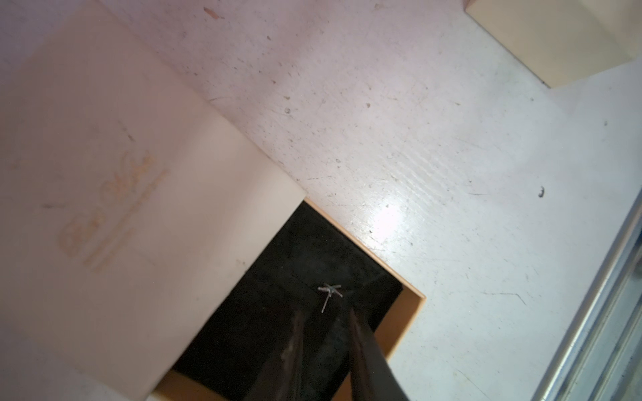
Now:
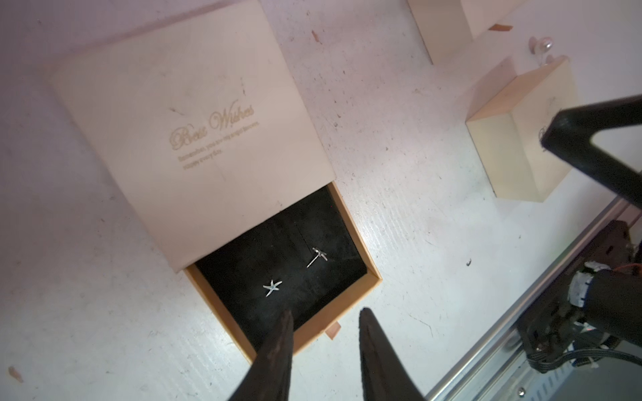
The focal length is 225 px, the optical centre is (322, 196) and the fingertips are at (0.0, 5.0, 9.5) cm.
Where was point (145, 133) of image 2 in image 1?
[27, 253]
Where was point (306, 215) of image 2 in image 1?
[293, 252]
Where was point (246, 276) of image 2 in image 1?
[246, 356]
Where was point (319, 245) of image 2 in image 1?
[326, 279]
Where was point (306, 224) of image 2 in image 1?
[298, 263]
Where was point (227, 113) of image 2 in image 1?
[120, 177]
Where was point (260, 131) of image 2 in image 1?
[176, 179]
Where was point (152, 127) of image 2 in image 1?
[32, 242]
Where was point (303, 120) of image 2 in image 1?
[231, 139]
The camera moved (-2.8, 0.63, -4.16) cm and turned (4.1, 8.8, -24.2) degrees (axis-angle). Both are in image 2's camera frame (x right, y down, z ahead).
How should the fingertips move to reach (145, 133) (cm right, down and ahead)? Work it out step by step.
Match in image 1: (27, 253)
Lens distortion: small
Without the rotation = (27, 253) rotated by (-4.1, -8.8, 24.2) degrees = (-92, 117)
Parallax in x = -92 - 145 = -237 px
Pixels from centre = -92 - 322 = -414 px
Depth = (focal length * move right - pixels from centre * move ahead) / parallax = (225 * (-2.8) - (-414) * (-4.16)) / (-237) = (-630 - 1722.24) / (-237) = -2352.24 / (-237) = 9.9 cm
Right of the camera ≈ -7.8 cm
Down from the camera ≈ -2.6 cm
Offset = (right, down, depth) - fingertips = (-7.8, -2.6, 9.9) - (0.0, 5.0, 9.5) = (-7.8, -7.6, 0.4) cm
Would the fingertips close on that exact spot? no
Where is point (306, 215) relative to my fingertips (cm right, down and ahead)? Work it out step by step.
Match in image 1: (293, 252)
Lens distortion: small
Without the rotation = (293, 252) rotated by (-4.1, -8.8, 24.2) degrees = (232, 246)
Parallax in x = 232 - 306 = -74 px
Pixels from centre = 232 - 322 = -90 px
Depth = (focal length * move right - pixels from centre * move ahead) / parallax = (225 * (-2.8) - (-90) * (-4.16)) / (-74) = (-630 - 374.4) / (-74) = -1004.4 / (-74) = 13.6 cm
Right of the camera ≈ -0.9 cm
Down from the camera ≈ 1.0 cm
Offset = (right, down, depth) - fingertips = (-0.9, 1.0, 13.6) - (0.0, 5.0, 9.5) = (-0.9, -4.0, 4.1) cm
Would the fingertips close on that exact spot? no
